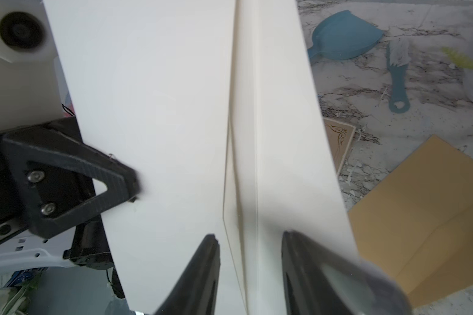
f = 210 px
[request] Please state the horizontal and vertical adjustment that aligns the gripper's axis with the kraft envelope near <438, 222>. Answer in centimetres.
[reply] It's 26.5 centimetres to the right and 14.5 centimetres down in the gripper's frame.
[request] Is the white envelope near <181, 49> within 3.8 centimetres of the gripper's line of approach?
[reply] Nope
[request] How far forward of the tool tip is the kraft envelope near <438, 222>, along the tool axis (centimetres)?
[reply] I'd say 13.9 centimetres.
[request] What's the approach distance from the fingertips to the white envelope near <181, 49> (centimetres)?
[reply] About 2.4 centimetres, forward only.
